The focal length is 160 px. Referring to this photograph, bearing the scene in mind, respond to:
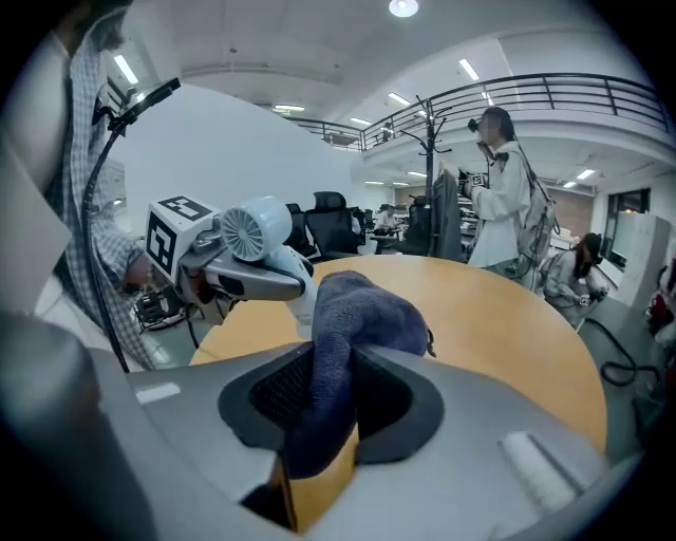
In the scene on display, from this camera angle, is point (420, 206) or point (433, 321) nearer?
point (433, 321)

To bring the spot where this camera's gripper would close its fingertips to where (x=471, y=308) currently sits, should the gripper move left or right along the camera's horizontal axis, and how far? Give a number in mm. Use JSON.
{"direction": "right", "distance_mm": 355}

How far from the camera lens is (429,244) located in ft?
3.242

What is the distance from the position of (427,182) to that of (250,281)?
3.691ft

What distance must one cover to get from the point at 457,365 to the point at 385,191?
6.100m

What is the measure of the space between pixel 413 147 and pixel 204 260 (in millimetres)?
4084

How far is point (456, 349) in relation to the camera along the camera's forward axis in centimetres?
23.5

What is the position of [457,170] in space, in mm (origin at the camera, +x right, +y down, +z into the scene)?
(673, -524, 686)

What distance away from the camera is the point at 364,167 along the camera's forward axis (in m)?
4.262

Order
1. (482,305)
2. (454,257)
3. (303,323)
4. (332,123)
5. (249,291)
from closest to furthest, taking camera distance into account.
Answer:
(249,291)
(303,323)
(482,305)
(454,257)
(332,123)

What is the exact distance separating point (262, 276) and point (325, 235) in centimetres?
105.7

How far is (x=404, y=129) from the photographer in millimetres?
3044

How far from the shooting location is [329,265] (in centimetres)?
72.6

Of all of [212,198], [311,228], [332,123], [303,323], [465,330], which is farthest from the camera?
[332,123]

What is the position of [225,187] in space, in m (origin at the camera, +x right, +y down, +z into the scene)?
(-1.497, -1.033, 1.757)

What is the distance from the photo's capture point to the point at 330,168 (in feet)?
8.431

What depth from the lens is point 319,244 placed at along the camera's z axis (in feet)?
3.723

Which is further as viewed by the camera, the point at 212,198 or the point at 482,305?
the point at 212,198

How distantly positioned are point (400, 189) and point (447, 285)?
5.858 m

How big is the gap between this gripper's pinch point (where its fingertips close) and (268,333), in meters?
0.291

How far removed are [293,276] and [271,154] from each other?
263.8cm

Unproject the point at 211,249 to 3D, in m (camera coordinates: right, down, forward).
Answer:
(-0.135, -0.016, 0.146)

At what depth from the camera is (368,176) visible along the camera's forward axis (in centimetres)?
484.8

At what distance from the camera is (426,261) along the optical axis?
67.5 cm

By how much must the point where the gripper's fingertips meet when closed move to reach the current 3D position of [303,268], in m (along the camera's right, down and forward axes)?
(-0.029, -0.048, 0.063)

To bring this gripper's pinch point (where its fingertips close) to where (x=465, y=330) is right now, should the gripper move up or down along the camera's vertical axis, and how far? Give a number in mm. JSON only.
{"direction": "down", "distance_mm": 87}

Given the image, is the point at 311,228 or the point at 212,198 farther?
the point at 212,198
